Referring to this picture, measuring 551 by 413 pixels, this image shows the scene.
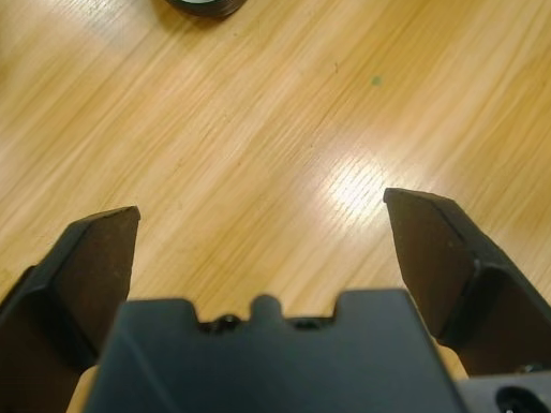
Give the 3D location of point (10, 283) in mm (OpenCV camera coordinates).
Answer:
(-181, 52, 203)

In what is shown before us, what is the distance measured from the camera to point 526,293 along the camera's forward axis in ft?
0.224

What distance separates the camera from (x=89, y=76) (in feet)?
0.771

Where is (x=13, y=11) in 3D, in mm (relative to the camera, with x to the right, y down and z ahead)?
(-201, -150, 240)

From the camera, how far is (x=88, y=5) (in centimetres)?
24.6

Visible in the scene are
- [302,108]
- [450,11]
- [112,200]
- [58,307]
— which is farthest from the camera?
[450,11]

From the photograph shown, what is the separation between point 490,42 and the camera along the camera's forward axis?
0.877 feet

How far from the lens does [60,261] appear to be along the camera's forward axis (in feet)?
0.245

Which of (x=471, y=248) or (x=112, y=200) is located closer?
(x=471, y=248)

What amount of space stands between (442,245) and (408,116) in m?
0.187

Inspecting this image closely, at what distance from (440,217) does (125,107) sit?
0.223 metres

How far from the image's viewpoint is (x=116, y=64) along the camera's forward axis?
0.783 feet

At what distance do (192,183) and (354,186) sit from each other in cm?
11.7

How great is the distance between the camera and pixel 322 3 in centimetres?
26.2

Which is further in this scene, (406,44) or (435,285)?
(406,44)

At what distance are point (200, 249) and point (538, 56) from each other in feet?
1.001

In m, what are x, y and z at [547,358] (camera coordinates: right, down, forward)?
(0.053, 0.029, 0.061)

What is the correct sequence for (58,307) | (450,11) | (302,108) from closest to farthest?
(58,307)
(302,108)
(450,11)

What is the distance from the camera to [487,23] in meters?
0.271

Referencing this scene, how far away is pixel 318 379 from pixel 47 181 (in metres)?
0.245

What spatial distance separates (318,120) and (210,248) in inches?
4.84

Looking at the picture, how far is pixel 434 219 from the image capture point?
3.67 inches

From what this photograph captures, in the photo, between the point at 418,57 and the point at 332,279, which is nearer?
the point at 332,279
